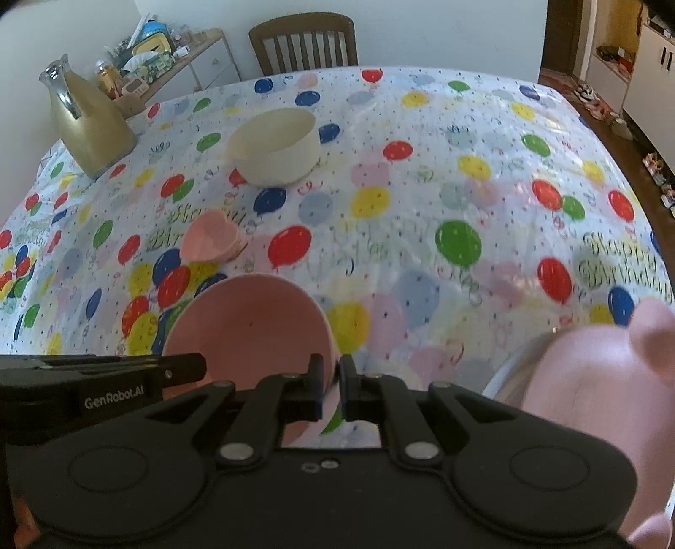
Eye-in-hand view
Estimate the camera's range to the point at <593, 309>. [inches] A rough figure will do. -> 9 inches.
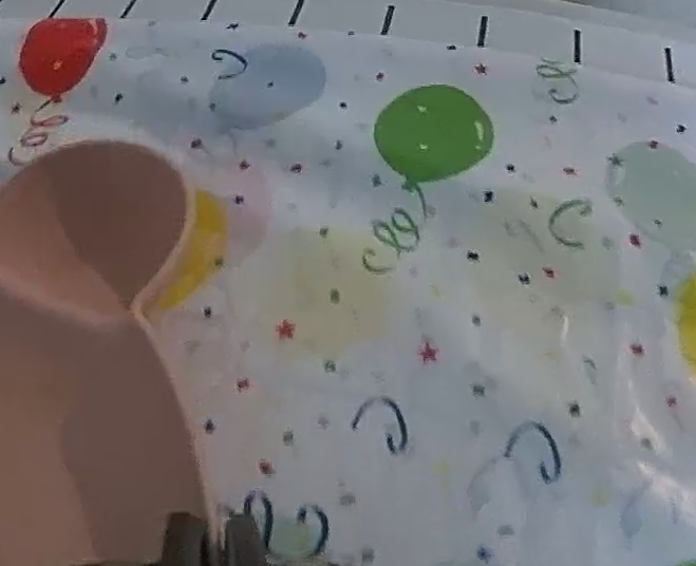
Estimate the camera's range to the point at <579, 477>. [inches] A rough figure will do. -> 8 inches.
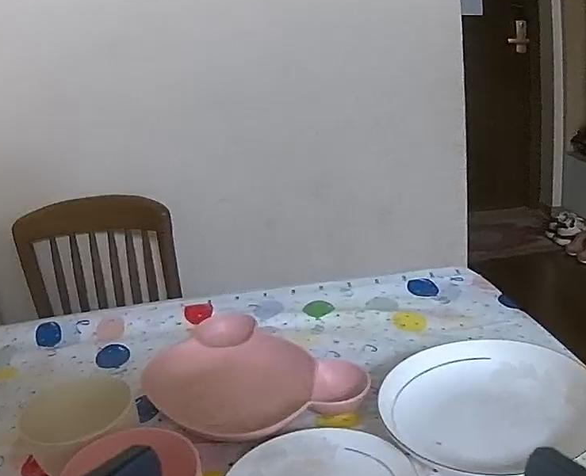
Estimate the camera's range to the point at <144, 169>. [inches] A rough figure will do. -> 56 inches.
